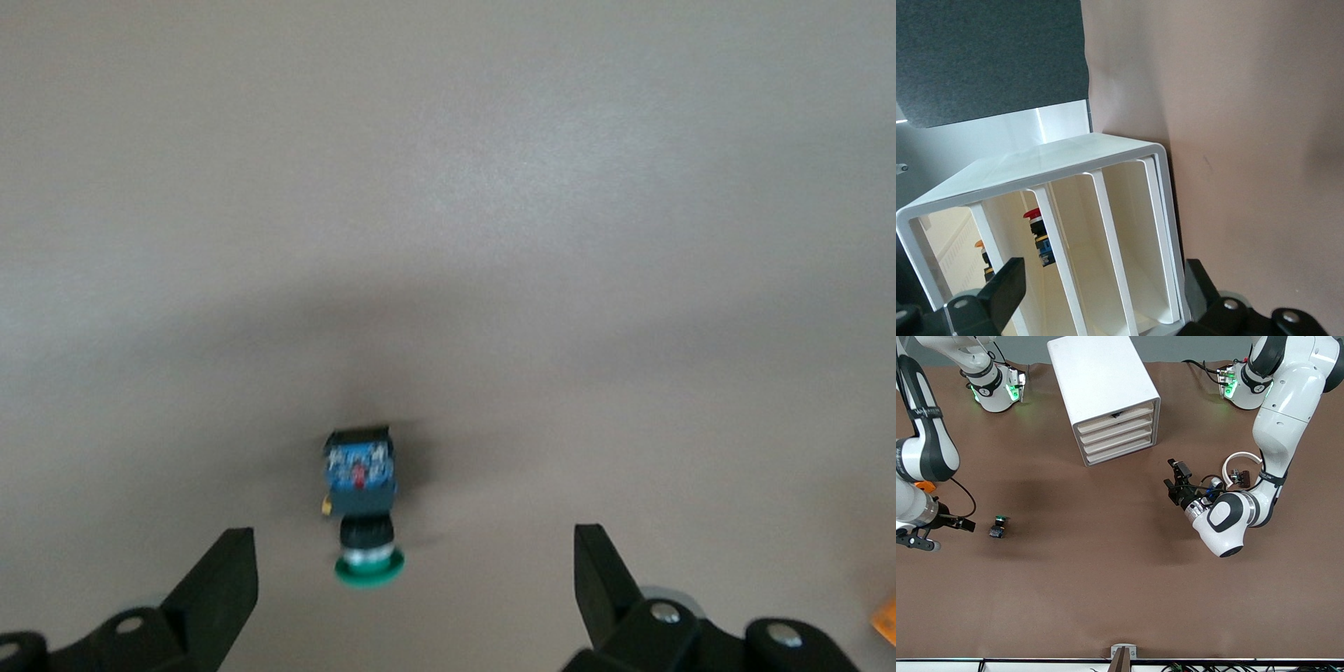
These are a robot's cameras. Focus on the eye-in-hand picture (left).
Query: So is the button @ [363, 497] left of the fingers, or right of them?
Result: That's left.
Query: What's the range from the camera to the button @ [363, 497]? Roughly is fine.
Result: Its depth is about 283 millimeters.
